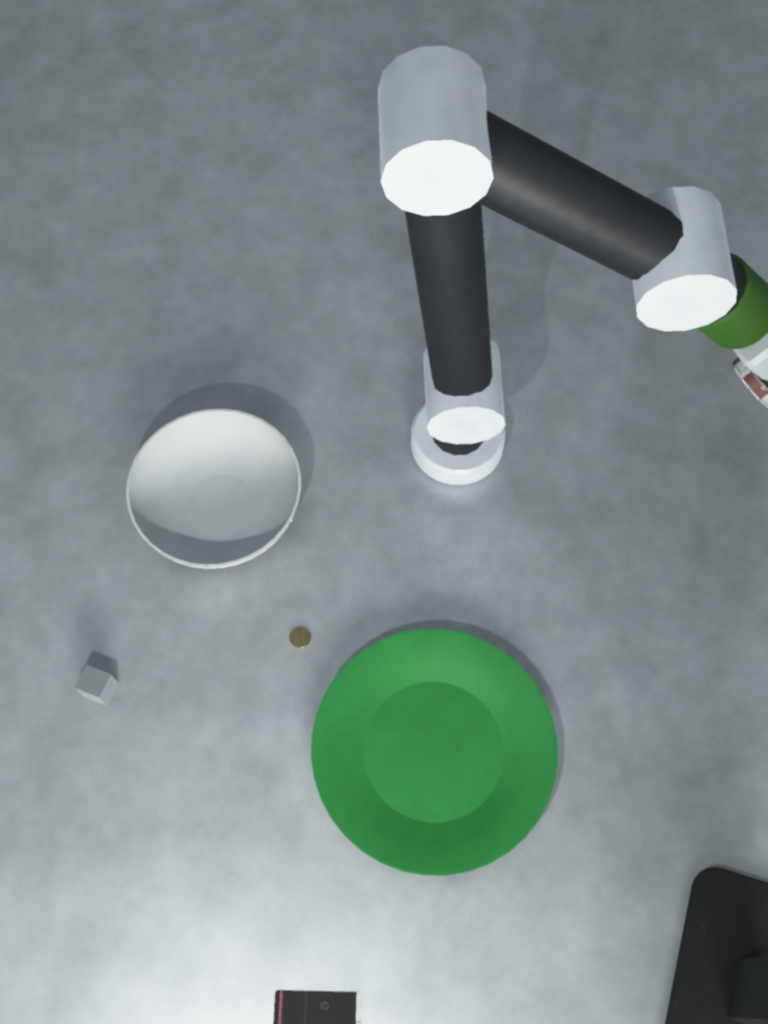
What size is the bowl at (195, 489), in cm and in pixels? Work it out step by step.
Real size ≈ 19.7 cm
Edge pixels: (127, 489), (300, 489)
Apparent size = 300 − 127 = 173 px
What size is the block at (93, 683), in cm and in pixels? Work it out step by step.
Real size ≈ 3.9 cm
Edge pixels: (80, 677), (112, 693)
Apparent size = √((112 − 80)² + (693 − 677)²) = 36 px
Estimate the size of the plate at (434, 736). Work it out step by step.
Real size ≈ 26.0 cm
Edge pixels: (434, 629), (434, 875)
Apparent size = 875 − 629 = 246 px
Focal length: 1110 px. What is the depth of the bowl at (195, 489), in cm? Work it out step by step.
Depth = focal length × real size ÷ apparent size = 1110 × 19.7 ÷ 173 = 126.4 cm
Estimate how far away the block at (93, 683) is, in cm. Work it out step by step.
Depth = focal length × real size ÷ apparent size = 1110 × 3.9 ÷ 36 = 120.2 cm
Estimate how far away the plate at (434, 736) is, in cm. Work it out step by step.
Depth = focal length × real size ÷ apparent size = 1110 × 26.0 ÷ 246 = 117.3 cm
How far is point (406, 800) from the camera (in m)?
1.176
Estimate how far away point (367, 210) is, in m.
1.493
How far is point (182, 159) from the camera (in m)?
1.530
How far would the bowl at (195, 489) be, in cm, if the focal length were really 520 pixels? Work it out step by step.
Depth = focal length × real size ÷ apparent size = 520 × 19.7 ÷ 173 = 59.2 cm
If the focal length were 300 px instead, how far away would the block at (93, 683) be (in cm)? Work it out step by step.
Depth = focal length × real size ÷ apparent size = 300 × 3.9 ÷ 36 = 32.5 cm
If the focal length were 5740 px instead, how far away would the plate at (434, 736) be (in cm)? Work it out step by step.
Depth = focal length × real size ÷ apparent size = 5740 × 26.0 ÷ 246 = 606.7 cm
